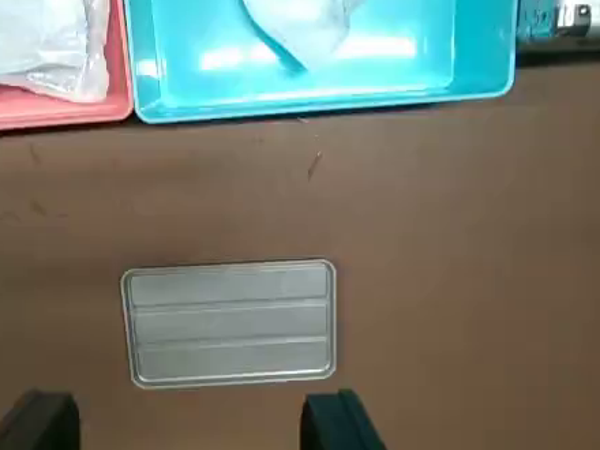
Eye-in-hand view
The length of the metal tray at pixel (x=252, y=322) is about 236 mm.
